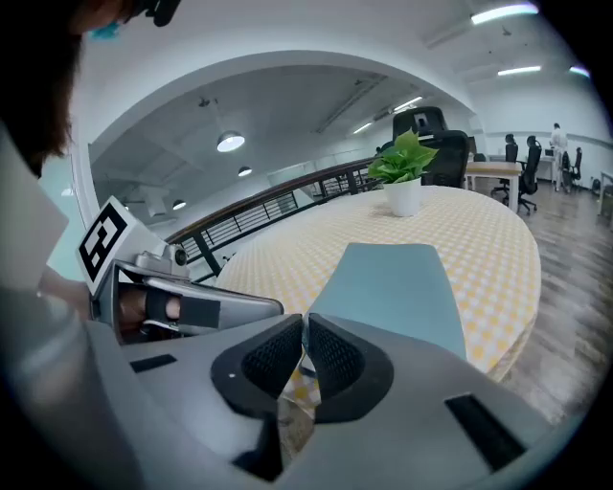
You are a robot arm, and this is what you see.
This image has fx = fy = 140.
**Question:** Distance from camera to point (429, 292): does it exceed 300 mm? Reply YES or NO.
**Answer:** NO

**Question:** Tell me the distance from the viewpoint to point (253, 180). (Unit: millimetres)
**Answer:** 5052

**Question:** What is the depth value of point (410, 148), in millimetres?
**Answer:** 277

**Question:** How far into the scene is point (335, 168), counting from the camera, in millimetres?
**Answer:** 1110

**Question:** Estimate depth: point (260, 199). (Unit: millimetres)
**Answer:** 1000

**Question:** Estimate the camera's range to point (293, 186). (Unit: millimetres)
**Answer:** 1046

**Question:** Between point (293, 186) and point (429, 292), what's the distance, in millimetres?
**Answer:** 1065

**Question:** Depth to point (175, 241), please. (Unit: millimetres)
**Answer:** 865

